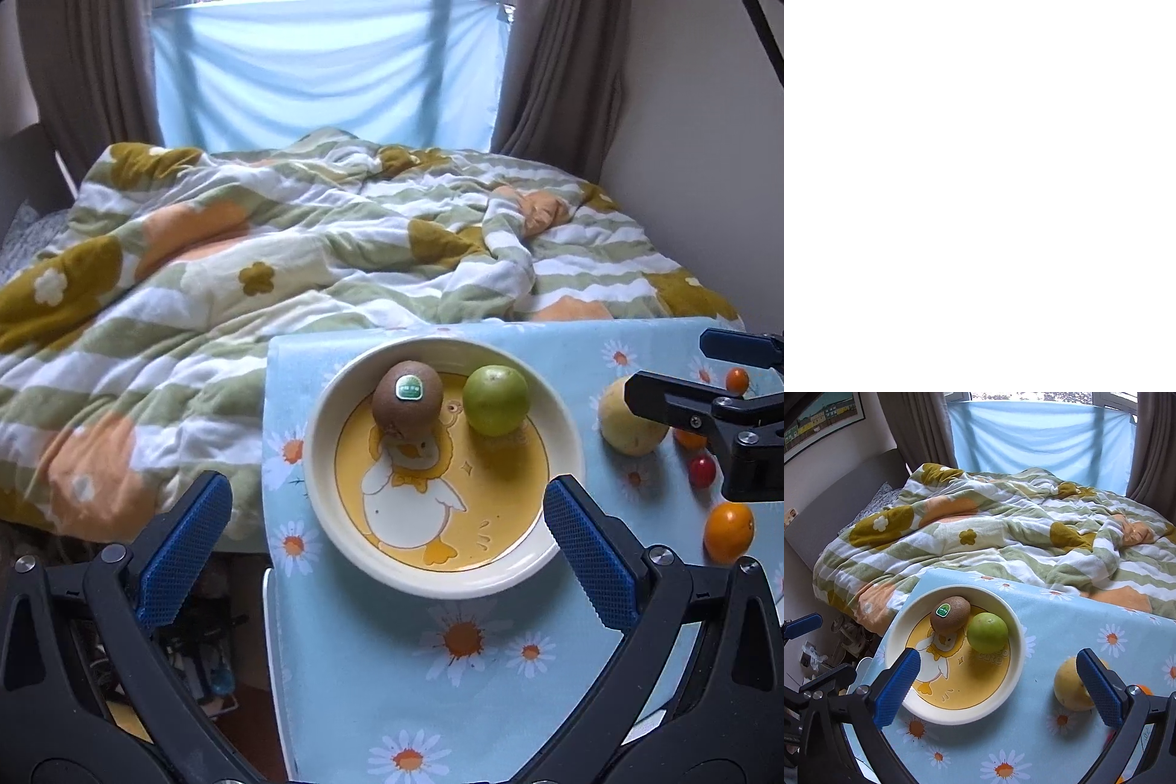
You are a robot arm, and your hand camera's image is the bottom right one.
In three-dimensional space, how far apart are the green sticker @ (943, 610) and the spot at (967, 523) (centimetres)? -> around 51.3 centimetres
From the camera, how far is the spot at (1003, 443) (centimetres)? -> around 104.4 centimetres
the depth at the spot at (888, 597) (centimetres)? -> around 60.6 centimetres
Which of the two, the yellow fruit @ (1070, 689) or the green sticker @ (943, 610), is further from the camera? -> the green sticker
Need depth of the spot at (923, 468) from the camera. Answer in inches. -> around 34.0 inches
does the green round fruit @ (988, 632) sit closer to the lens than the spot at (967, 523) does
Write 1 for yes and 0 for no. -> 1
